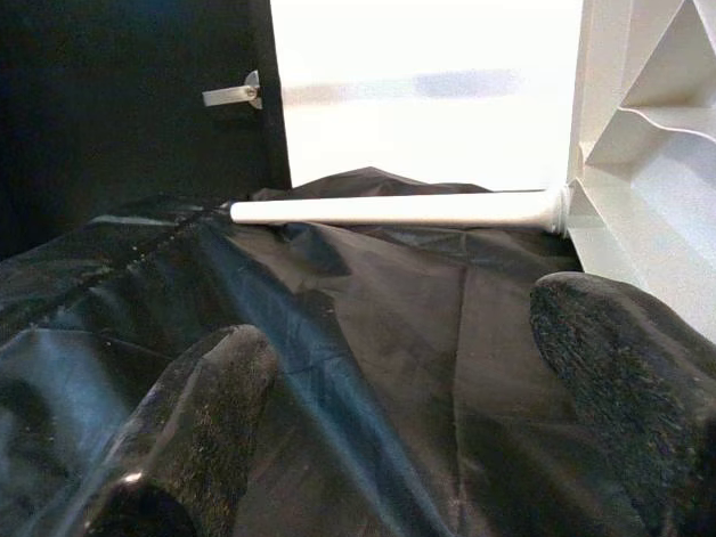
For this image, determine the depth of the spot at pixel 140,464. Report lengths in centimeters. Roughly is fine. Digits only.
6

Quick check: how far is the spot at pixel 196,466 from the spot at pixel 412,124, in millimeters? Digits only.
594

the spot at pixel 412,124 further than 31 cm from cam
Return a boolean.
True

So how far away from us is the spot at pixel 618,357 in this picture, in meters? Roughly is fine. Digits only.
0.07

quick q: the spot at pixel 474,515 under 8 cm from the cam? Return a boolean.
False

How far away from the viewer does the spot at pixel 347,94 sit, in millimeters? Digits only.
621

